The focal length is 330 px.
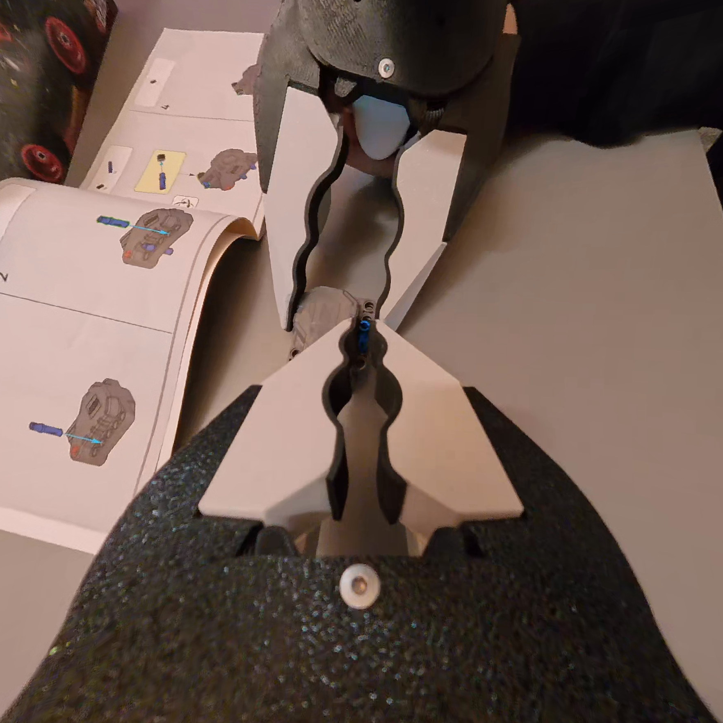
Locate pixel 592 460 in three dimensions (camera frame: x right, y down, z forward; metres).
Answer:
(0.113, 0.048, 0.162)

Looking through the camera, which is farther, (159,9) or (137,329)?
(159,9)

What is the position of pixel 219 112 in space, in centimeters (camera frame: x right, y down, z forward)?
(-10.3, -18.1, 23.9)

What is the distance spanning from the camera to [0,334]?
0.16 metres

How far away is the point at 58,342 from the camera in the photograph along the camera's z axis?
15.7 cm

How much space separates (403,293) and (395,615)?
0.419 feet

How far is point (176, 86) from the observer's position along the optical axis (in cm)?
24.9

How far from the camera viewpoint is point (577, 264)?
0.20m

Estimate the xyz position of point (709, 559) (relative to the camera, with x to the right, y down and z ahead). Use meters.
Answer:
(0.155, 0.088, 0.147)

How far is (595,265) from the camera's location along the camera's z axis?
197 millimetres

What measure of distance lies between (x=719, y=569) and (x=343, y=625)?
19.7 centimetres

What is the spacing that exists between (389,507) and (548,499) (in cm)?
3.3

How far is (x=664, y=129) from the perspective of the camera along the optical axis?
240 mm

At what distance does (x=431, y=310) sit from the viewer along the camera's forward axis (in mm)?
189

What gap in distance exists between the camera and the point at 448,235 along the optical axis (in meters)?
0.14

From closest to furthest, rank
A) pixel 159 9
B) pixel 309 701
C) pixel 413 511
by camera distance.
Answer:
pixel 309 701, pixel 413 511, pixel 159 9

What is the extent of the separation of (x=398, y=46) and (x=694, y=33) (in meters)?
0.20

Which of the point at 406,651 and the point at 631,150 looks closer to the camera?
the point at 406,651

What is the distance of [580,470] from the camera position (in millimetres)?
160

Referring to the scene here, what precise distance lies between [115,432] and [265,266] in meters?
0.12

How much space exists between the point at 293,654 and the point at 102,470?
15.7 centimetres

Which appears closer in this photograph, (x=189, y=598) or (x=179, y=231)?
(x=189, y=598)

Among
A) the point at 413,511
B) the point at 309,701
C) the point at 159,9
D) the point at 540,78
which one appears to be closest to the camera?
the point at 309,701
